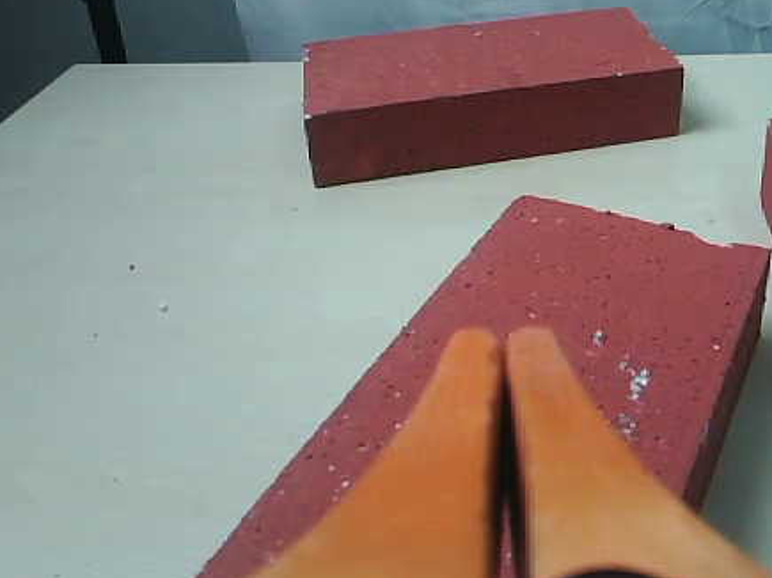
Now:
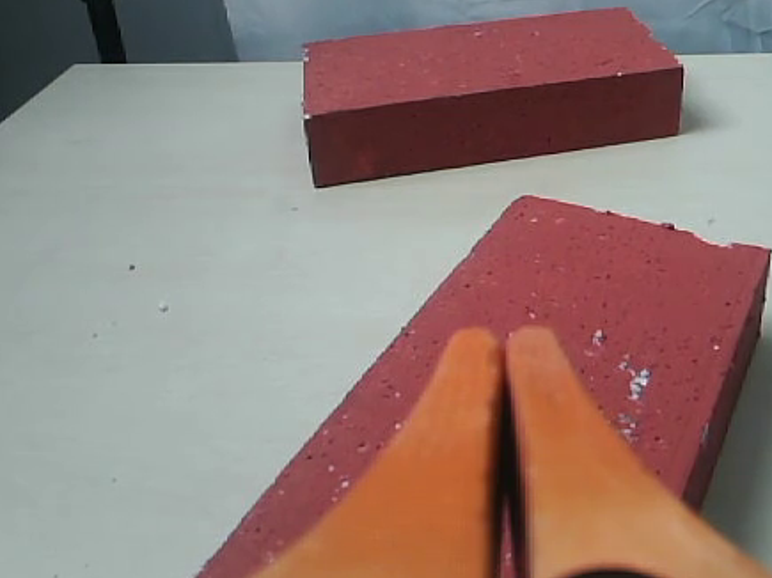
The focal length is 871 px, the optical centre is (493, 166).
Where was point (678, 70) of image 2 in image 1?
[679, 70]
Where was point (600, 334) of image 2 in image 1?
[600, 334]
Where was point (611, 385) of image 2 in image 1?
[611, 385]
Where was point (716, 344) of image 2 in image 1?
[716, 344]
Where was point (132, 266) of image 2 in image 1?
[131, 267]
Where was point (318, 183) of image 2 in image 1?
[318, 183]
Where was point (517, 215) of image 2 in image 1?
[517, 215]
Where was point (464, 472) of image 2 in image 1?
on the gripper
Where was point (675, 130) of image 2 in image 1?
[675, 130]
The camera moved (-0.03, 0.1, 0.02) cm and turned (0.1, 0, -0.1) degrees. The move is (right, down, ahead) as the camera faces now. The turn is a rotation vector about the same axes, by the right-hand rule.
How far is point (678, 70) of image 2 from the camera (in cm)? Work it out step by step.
Match in image 1: (679, 70)
Lens distortion: small
Corrected for the turn = (679, 70) rotated by (-0.1, 0, 0.1) degrees = (679, 72)
Shift in y = 72 - 70 = 2 px, too small to triangulate
Estimated depth: about 54.2 cm
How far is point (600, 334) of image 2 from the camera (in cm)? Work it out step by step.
Match in image 1: (600, 334)
Lens distortion: small
Corrected for the turn = (600, 334) rotated by (-0.1, 0, 0.1) degrees = (600, 336)
Shift in y = 336 - 334 = 2 px, too small to triangulate
Estimated depth: about 33.7 cm
